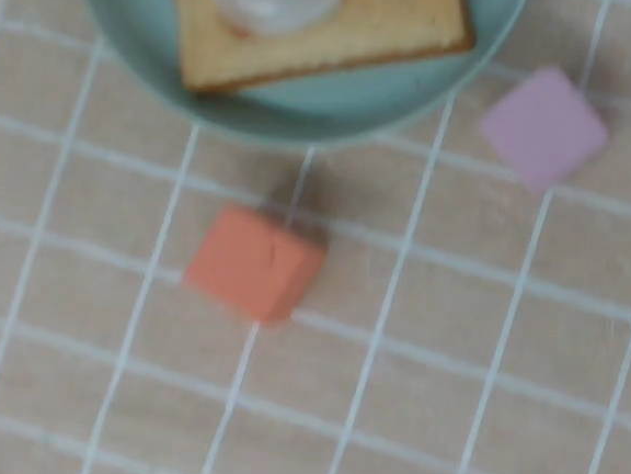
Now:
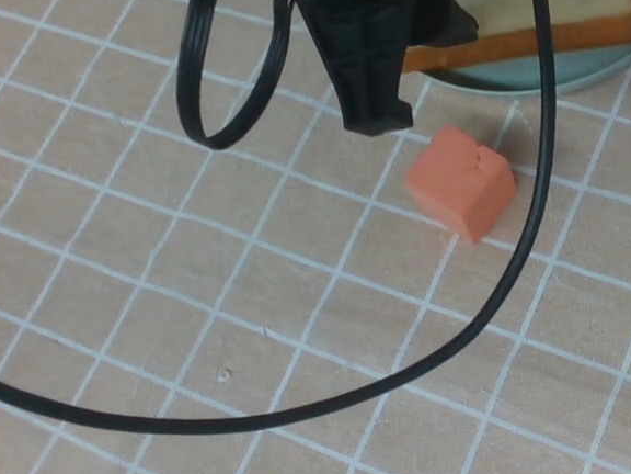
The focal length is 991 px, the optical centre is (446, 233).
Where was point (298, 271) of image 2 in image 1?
[77, 359]
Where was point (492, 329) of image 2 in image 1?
[314, 424]
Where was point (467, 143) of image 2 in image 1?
[258, 230]
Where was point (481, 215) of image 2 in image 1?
[285, 303]
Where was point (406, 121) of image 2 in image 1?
moved
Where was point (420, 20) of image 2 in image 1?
moved
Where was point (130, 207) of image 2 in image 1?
out of view
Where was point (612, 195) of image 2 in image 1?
[441, 256]
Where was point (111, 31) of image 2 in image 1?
out of view
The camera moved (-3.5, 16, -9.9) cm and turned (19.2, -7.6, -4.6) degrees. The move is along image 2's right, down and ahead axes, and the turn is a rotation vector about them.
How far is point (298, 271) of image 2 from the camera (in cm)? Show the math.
Match in image 1: (77, 359)
Lens distortion: small
Corrected for the turn = (77, 359) rotated by (-19.2, 7.6, 4.6) degrees = (170, 684)
Shift in y = 684 - 271 = 413 px
Pixels from centre = 684 - 233 = 451 px
Depth = (focal length * move down - pixels from centre * move ahead) / shift = (991 * 16 - 451 * (-9.9)) / 413 = (15856 - (-4464.9)) / 413 = 20320.9 / 413 = 49.2 cm
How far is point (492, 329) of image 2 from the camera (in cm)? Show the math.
Match in image 1: (314, 424)
Lens distortion: small
Corrected for the turn = (314, 424) rotated by (-19.2, 7.6, 4.6) degrees = (408, 795)
Shift in y = 795 - 329 = 466 px
Pixels from centre = 795 - 233 = 562 px
Depth = (focal length * move down - pixels from centre * move ahead) / shift = (991 * 16 - 562 * (-9.9)) / 466 = (15856 - (-5563.8)) / 466 = 21419.8 / 466 = 46.0 cm
